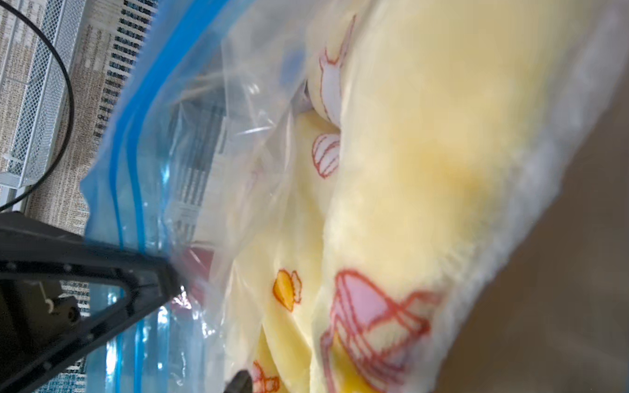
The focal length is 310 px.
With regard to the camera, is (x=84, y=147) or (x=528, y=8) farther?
(x=84, y=147)

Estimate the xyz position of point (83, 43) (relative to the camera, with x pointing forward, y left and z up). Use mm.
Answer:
(562, 398, 245)

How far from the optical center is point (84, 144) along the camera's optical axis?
58.1 centimetres

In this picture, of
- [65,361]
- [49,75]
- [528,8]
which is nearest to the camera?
[528,8]

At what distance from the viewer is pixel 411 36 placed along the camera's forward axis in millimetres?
63

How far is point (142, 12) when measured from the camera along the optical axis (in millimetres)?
584

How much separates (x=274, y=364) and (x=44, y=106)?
0.61 meters

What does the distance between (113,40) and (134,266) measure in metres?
0.60

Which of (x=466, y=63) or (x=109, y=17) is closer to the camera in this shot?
(x=466, y=63)

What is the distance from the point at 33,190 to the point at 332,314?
66.8 cm

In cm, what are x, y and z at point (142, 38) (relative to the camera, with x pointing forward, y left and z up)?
(58.8, 31.0, 26.6)

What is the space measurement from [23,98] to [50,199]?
160 millimetres

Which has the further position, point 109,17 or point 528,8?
point 109,17

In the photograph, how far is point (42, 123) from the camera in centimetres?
53.3

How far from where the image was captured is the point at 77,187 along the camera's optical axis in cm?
58.5

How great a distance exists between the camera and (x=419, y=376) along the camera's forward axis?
6.9cm

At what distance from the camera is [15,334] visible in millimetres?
120

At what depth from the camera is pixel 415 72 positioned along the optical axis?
63mm

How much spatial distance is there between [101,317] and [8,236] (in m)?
0.04

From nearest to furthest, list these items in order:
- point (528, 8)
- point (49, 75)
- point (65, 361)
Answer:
point (528, 8)
point (65, 361)
point (49, 75)

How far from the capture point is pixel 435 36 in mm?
61

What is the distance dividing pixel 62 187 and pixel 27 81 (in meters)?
0.17

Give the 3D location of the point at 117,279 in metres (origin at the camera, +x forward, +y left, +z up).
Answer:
(0.130, 0.081, -0.032)
